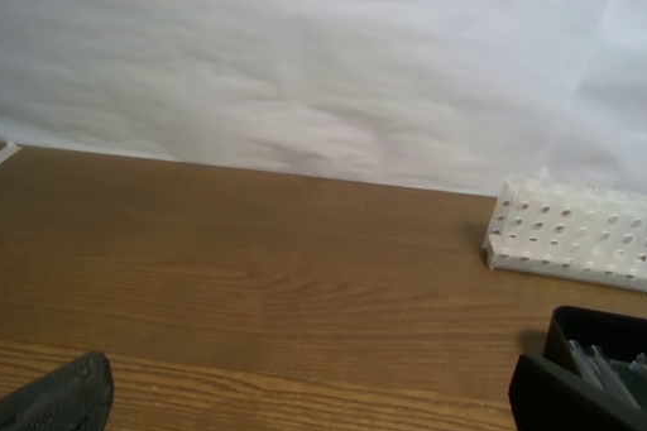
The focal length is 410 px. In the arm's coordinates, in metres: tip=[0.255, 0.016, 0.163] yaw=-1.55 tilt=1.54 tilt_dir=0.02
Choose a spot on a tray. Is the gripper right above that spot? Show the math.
Tray: at (634, 324)
Where the gripper would land: below the image
Offset right in the image ≈ 0.263 m
Offset up in the image ≈ 0.200 m
Image right, in the arm's axes = (cos(yaw), sin(yaw)) = (cos(-1.55), sin(-1.55)) = (0.021, -1.000)
Image up, in the arm's axes = (-sin(yaw), cos(yaw)) = (1.000, 0.021)
Move = offset right × image right + offset up × image up = 0.263 × (0.021, -1.000) + 0.200 × (1.000, 0.021) = (0.206, -0.259) m
New position = tip + move = (0.255, 0.016) + (0.206, -0.259) = (0.461, -0.243) m
Length of the move = √(0.206² + (-0.259)²) = 0.331 m
Lined up (within 0.02 m)? 0.331 ≥ 0.02, so no
